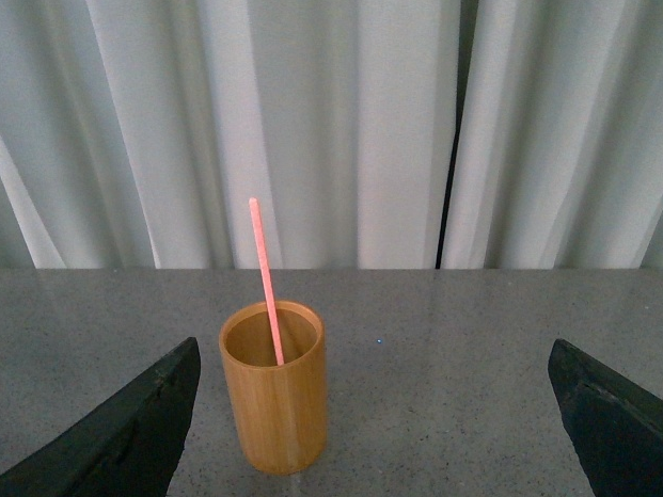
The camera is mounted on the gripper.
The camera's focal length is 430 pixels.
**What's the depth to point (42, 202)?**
About 59.6 centimetres.

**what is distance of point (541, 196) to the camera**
That's 59.8 centimetres.

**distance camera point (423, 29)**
The depth is 48.0 centimetres.

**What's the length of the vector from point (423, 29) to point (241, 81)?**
I'd say 21.7 centimetres.

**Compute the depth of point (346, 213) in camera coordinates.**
It's 64.6 centimetres away.

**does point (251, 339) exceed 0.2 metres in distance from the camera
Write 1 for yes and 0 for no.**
1

